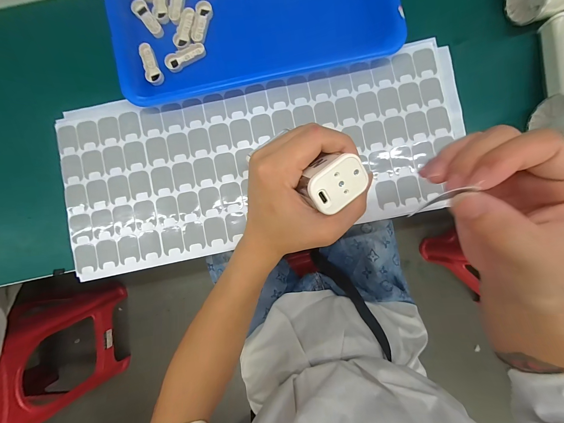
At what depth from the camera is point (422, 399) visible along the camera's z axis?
285 millimetres

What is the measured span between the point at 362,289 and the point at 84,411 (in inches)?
48.53

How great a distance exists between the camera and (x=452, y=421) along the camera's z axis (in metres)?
0.257

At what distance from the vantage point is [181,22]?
30.8 centimetres

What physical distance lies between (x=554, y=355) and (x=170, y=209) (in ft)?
1.395

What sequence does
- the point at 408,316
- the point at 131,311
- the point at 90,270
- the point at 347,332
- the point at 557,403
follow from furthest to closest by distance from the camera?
1. the point at 131,311
2. the point at 408,316
3. the point at 347,332
4. the point at 90,270
5. the point at 557,403

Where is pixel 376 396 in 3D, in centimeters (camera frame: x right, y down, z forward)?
(10.6, 20.8, 28.0)

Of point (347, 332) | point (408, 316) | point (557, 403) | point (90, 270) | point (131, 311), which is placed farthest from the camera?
point (131, 311)

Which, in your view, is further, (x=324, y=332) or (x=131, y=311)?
(x=131, y=311)

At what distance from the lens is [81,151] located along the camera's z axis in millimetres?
305

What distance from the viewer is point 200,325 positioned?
23.9 centimetres

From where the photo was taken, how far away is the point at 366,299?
433 mm

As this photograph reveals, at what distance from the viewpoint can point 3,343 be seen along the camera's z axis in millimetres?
617

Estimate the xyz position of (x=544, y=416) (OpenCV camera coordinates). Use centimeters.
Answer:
(24.8, 19.4, 23.6)

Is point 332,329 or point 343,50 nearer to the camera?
point 343,50

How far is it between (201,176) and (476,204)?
0.877 ft

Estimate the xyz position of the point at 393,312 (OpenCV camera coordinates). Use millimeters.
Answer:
(191, 173, 429)

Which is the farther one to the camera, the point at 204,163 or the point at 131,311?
the point at 131,311

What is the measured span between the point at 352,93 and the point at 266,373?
0.445m

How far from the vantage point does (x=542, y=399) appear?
0.241 m

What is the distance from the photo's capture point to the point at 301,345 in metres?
0.398

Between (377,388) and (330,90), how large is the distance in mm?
360

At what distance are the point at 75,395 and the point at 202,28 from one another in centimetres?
108.9
